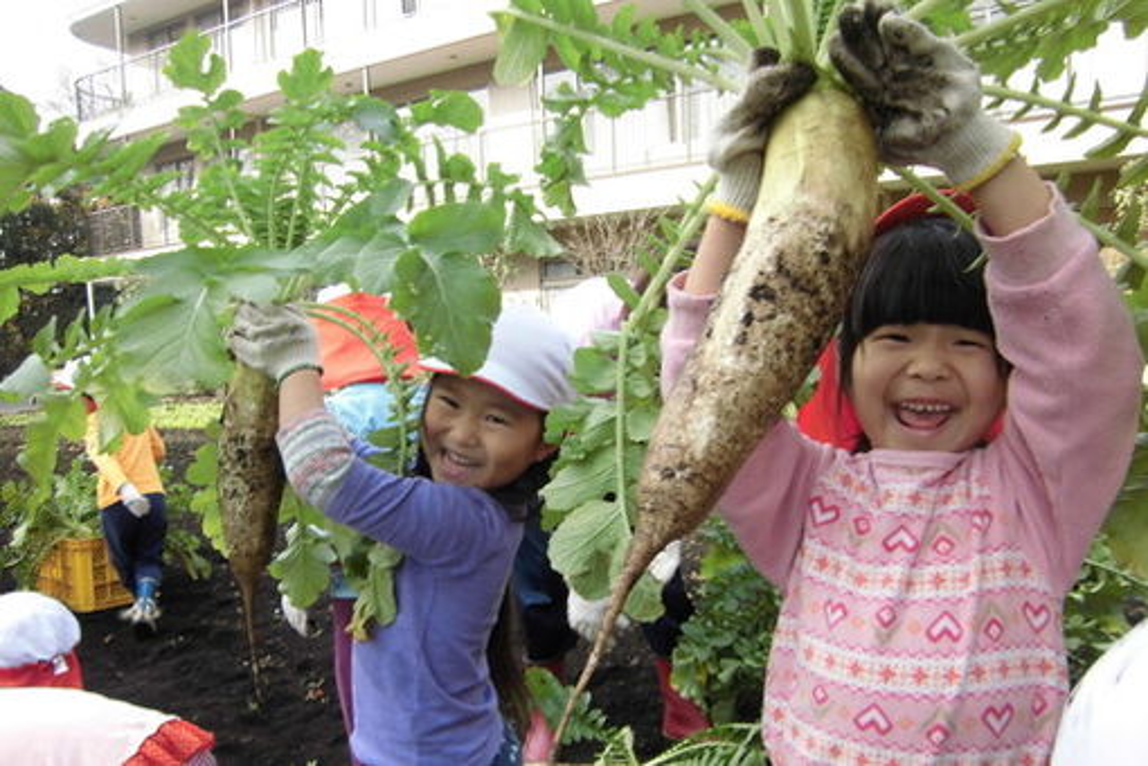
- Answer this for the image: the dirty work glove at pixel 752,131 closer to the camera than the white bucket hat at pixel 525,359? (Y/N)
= Y
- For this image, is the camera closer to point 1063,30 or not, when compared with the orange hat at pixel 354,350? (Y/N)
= Y
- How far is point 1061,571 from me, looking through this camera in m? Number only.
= 1.28
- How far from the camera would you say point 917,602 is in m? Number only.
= 1.27
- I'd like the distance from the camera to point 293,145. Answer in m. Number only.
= 1.57
